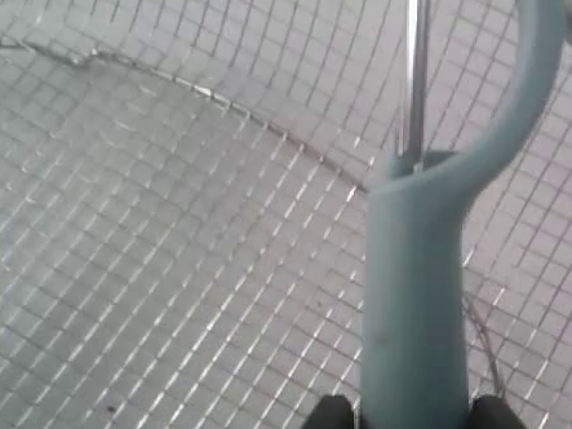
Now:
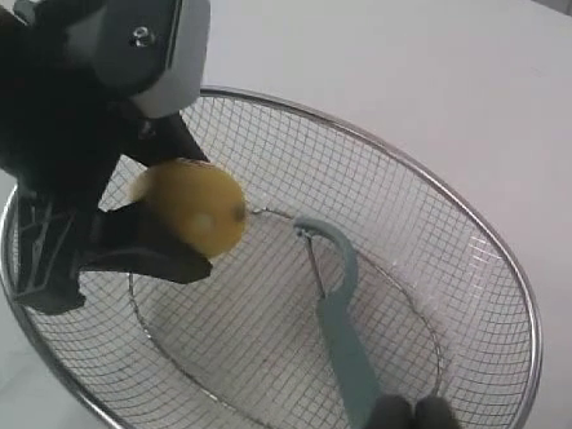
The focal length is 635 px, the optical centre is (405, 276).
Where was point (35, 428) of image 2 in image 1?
out of view
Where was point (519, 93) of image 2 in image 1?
out of view
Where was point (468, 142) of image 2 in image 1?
out of view
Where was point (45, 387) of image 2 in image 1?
out of view
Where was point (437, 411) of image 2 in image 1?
on the gripper
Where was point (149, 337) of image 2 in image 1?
out of view
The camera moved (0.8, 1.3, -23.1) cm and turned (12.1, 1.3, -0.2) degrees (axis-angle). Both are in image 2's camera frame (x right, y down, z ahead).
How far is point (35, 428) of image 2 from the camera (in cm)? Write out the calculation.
Same point in image 1: out of view, so can't triangulate
Estimated depth ≈ 35.9 cm
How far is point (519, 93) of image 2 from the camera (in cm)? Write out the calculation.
Same point in image 1: out of view, so can't triangulate
Estimated depth ≈ 51.7 cm
